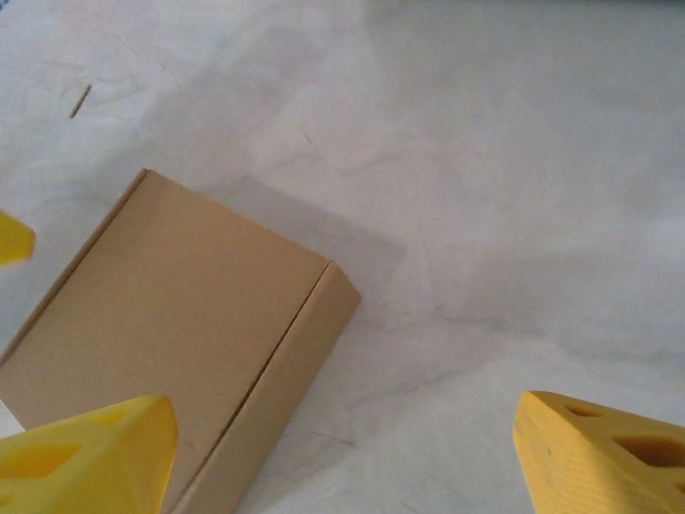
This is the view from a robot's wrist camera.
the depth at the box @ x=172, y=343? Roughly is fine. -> 21 cm, roughly.
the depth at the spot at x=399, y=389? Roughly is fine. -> 22 cm, roughly.
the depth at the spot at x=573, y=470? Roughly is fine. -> 7 cm, roughly.
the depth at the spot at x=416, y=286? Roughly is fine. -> 24 cm, roughly.
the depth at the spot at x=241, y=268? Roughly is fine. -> 21 cm, roughly.
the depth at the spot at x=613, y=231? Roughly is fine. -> 22 cm, roughly.
